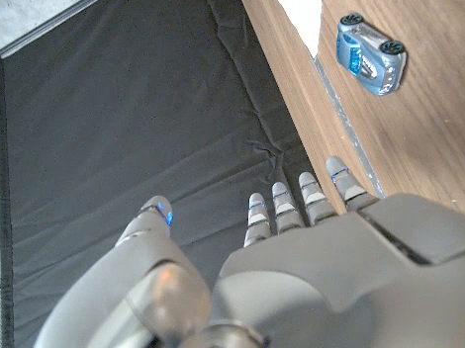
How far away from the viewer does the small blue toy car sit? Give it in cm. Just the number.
16.5
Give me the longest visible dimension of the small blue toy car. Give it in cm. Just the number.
6.4
